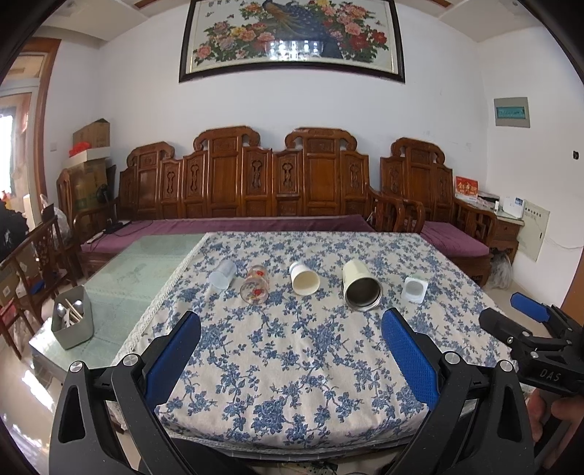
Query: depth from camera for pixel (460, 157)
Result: That's 1438 mm.
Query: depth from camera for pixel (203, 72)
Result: That's 1260 mm.
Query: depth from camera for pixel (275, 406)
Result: That's 284 mm.
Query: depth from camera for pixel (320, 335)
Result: That's 430 mm.
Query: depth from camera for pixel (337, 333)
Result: That's 435 mm.
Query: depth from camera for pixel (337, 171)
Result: That's 1517 mm.
